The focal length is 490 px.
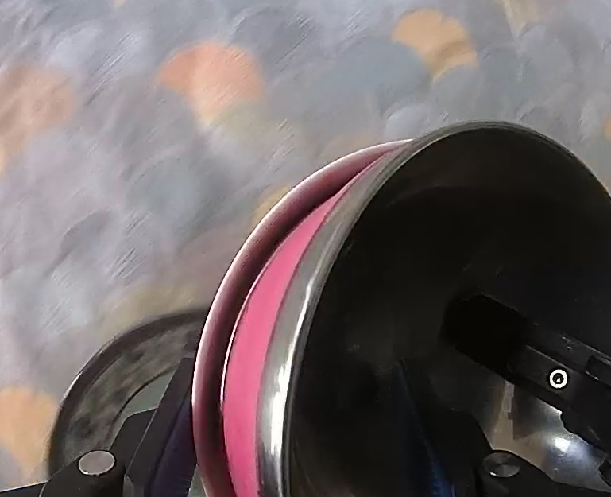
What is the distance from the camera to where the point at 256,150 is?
24.7 centimetres

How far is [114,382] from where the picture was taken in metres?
0.196

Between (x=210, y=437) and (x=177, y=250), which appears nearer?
(x=210, y=437)

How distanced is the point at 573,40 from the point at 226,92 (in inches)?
10.83

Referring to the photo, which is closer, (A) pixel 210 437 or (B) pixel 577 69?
(A) pixel 210 437

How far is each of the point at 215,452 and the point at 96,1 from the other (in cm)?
23.5

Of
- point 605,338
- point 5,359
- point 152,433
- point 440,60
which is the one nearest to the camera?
point 152,433

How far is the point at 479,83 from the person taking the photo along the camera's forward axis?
0.949ft

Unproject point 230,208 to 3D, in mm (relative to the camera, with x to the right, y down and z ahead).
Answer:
(-37, -20, 242)

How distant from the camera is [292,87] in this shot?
0.254 meters

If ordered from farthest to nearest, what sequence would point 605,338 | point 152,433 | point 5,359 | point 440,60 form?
point 440,60, point 5,359, point 605,338, point 152,433

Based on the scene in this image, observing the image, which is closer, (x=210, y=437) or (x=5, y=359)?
(x=210, y=437)

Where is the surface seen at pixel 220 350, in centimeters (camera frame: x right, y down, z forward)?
(-1.9, 2.2, 10.5)

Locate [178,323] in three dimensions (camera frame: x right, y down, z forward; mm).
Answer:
(-55, 33, 207)

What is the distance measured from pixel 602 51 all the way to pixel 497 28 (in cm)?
11.9

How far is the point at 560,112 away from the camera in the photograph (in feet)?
1.018

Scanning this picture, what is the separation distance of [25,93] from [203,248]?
0.124 meters

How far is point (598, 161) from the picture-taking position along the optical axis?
320mm

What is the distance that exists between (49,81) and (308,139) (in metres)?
0.141

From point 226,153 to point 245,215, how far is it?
0.033 metres

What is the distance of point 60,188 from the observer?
217 millimetres

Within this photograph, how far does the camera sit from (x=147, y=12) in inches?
9.13

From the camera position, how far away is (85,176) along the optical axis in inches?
8.69
